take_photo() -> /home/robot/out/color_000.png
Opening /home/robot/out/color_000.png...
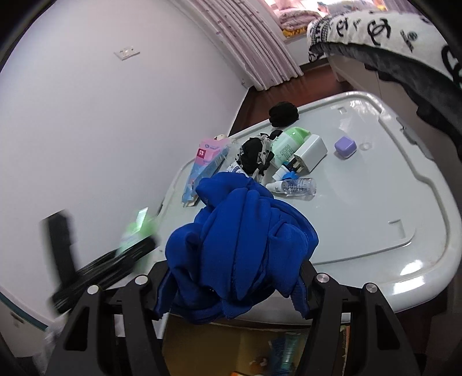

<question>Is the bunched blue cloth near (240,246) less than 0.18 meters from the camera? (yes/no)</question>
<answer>yes</answer>
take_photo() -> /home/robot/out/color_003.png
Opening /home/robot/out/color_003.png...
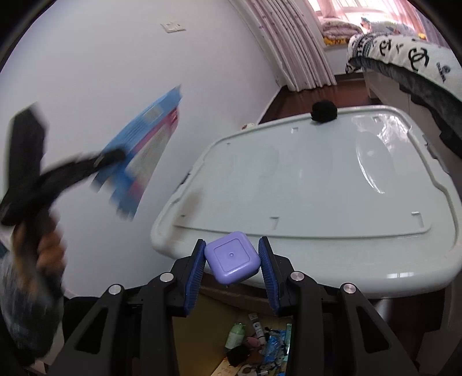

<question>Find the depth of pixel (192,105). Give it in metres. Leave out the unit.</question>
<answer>0.767</answer>
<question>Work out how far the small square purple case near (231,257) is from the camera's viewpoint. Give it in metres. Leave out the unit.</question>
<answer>0.103</answer>
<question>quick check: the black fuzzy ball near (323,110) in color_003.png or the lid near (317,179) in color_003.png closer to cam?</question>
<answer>lid</answer>
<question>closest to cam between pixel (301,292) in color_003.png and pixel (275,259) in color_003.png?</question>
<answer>pixel (301,292) in color_003.png</answer>
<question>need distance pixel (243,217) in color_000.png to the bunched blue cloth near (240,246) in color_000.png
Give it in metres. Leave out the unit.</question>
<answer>0.016</answer>
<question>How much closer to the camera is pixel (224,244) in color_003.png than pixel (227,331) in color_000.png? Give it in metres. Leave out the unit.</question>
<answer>0.327</answer>
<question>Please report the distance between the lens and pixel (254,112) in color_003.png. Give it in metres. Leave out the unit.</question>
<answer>1.256</answer>
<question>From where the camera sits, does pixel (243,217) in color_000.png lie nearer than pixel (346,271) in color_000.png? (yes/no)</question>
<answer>yes</answer>
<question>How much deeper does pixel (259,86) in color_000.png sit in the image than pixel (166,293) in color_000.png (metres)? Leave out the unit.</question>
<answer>1.673</answer>
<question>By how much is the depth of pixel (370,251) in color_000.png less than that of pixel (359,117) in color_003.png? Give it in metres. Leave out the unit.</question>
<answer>0.177</answer>
